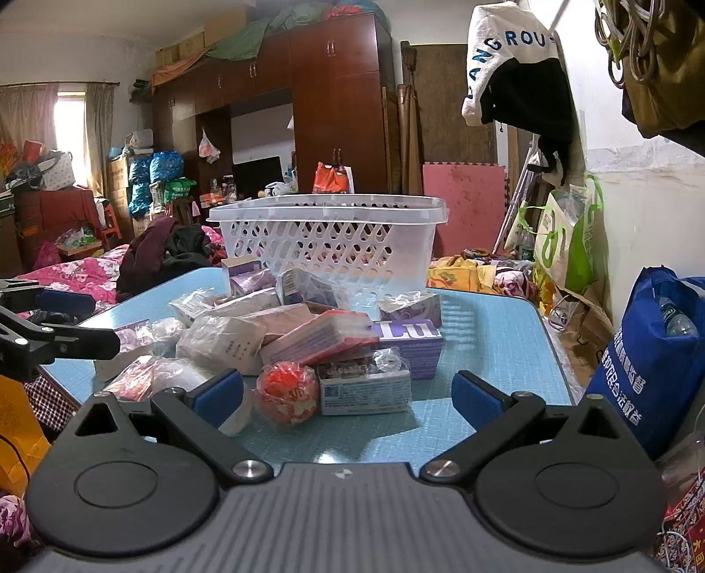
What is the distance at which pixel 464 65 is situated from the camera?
2307mm

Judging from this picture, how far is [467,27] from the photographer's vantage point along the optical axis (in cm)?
214.4

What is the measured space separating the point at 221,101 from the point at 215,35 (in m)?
0.83

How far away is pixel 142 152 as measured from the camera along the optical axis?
2.92 m

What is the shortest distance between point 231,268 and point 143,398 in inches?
6.86

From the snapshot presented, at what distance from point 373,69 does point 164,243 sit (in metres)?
2.04

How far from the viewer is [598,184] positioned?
812 millimetres

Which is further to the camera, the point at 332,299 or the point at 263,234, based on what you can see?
the point at 263,234

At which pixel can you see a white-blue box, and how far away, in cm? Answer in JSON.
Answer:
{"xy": [365, 388], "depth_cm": 21.6}

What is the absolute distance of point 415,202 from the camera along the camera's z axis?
1.491 ft

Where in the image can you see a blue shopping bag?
(647, 353)

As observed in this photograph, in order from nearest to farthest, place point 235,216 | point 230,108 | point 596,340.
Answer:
point 235,216 → point 596,340 → point 230,108

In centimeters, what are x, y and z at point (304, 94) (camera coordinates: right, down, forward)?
(-37.2, -168.4, 238.4)

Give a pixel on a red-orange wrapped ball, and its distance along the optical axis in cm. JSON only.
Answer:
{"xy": [287, 392], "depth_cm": 19.7}

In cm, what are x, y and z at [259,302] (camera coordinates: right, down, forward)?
(-8.2, 0.7, 29.3)

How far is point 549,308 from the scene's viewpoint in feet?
3.29

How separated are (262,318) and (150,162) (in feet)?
11.91

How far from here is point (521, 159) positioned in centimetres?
237.9

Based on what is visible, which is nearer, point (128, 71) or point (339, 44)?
point (339, 44)

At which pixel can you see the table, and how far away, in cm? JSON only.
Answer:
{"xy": [484, 353], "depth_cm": 30.6}

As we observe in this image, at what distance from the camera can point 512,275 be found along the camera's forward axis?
3.354 ft
